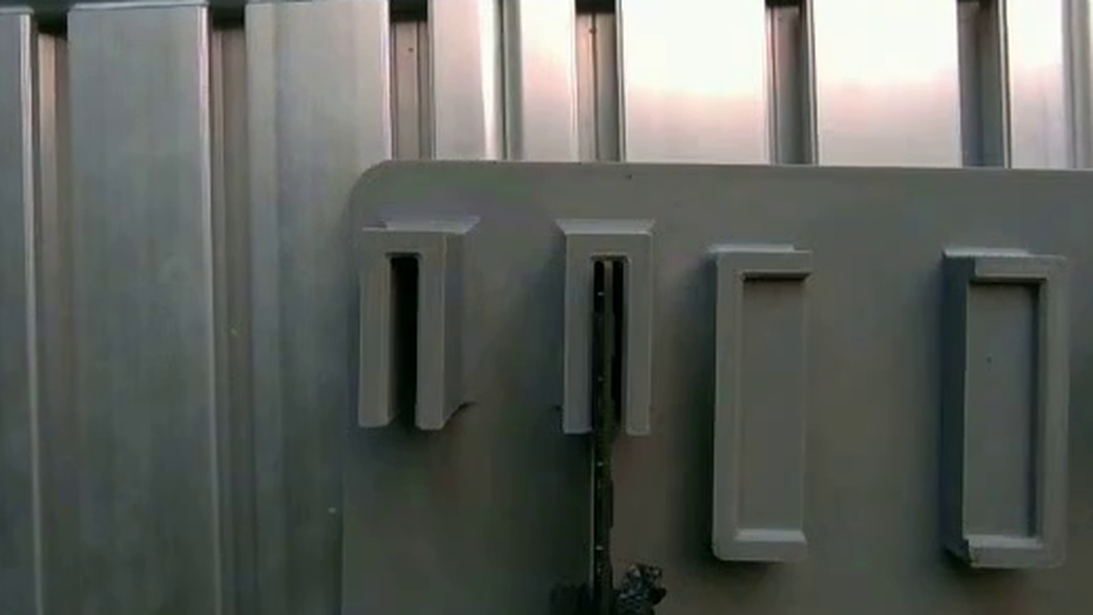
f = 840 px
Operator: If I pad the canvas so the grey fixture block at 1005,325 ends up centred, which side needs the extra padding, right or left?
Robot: Right
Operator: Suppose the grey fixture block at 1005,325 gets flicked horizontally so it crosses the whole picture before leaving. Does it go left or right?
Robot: Left
